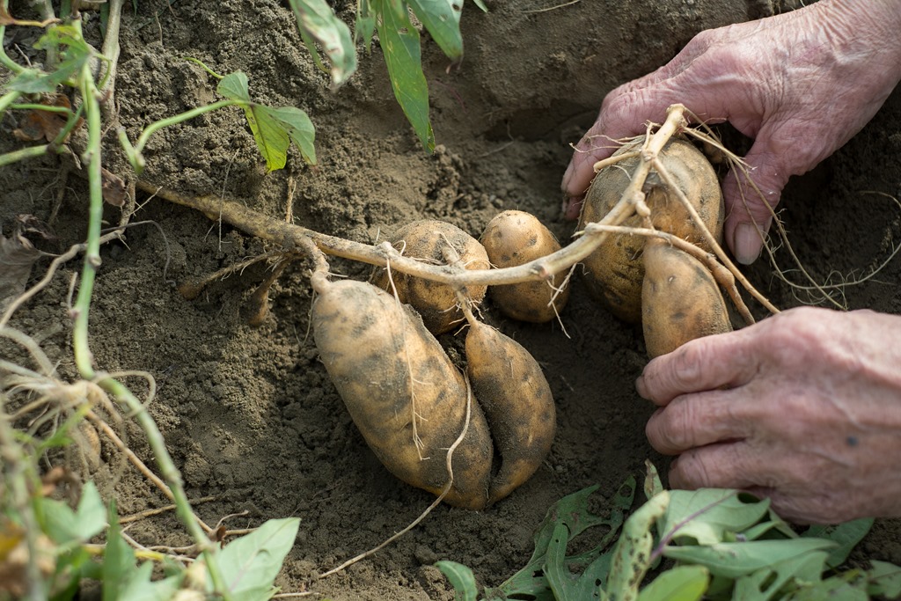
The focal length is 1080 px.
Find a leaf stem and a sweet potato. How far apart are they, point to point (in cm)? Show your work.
Leaf stem: pixel (179, 120), depth ≈ 53.8 cm
Sweet potato: pixel (401, 389), depth ≈ 55.0 cm
Gap in the image plane ≈ 17.5 cm
Depth gap = 55.0 - 53.8 = 1.2 cm
Distance = √(gap in the image plane² + depth gap²) = √(17.5² + 1.2²) = 17.5 cm
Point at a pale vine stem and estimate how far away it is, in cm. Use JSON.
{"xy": [443, 271], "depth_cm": 56.1}
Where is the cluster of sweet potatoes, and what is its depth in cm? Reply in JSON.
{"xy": [495, 365], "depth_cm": 58.4}
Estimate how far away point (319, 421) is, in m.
0.61
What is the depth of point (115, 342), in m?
0.59
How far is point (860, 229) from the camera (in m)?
0.66
